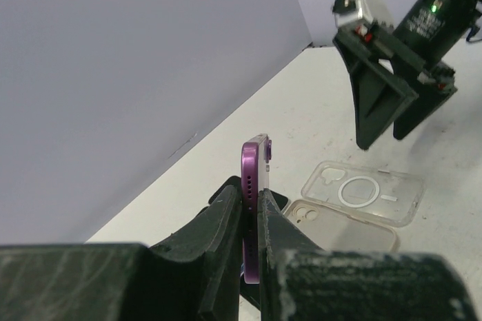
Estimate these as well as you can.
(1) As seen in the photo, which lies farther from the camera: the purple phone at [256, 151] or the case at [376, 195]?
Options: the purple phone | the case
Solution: the case
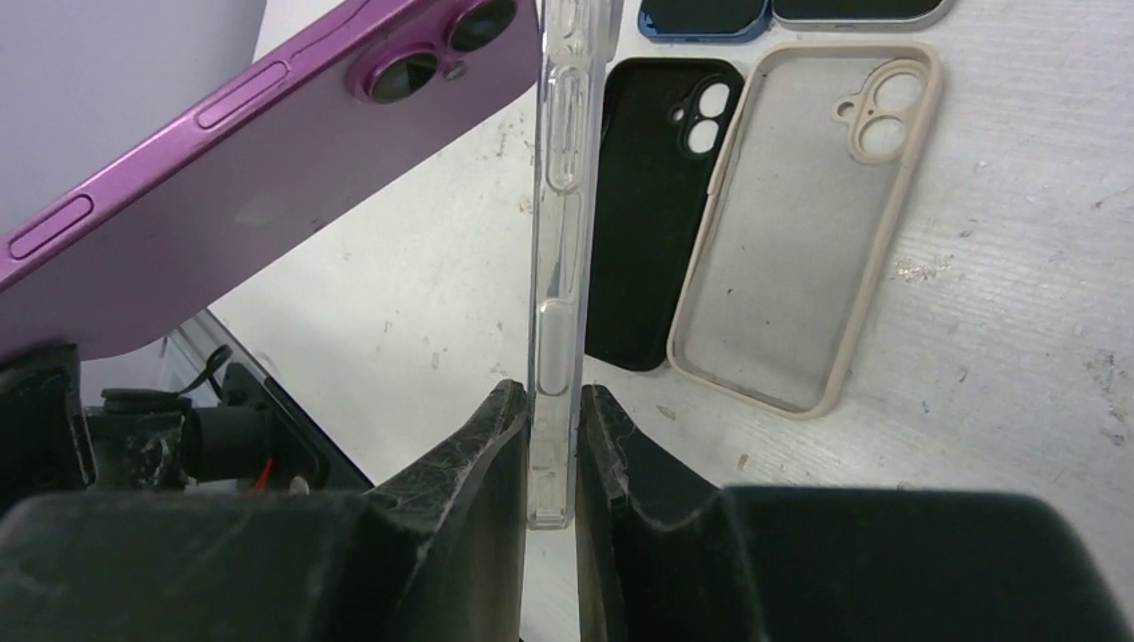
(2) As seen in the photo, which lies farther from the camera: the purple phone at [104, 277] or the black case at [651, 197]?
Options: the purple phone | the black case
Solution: the black case
